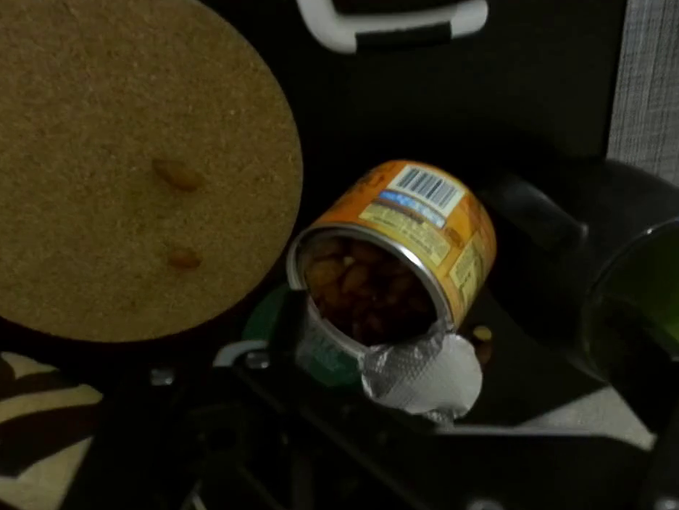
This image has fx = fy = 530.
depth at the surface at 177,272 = 275 mm.
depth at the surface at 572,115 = 304 mm.
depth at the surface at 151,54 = 231 mm.
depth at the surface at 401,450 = 82 mm.
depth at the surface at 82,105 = 233 mm.
